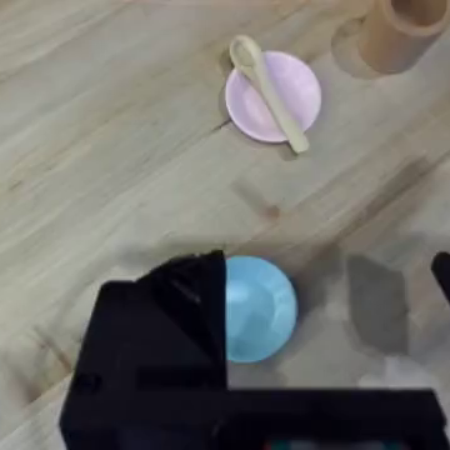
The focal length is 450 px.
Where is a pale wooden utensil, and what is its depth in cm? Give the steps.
Location: (246, 54)
Endpoints: (237, 37), (297, 152)
Size in the image = √((297 − 237)² + (152 − 37)²) = 130 px
True size ≈ 10.9 cm
Depth = focal length × true size ÷ size in the image = 450 × 10.9 ÷ 130 = 37.7 cm
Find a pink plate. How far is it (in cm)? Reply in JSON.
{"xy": [294, 76], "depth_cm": 38.1}
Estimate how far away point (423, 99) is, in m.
0.39
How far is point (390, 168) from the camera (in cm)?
38.0
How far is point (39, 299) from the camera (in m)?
0.35
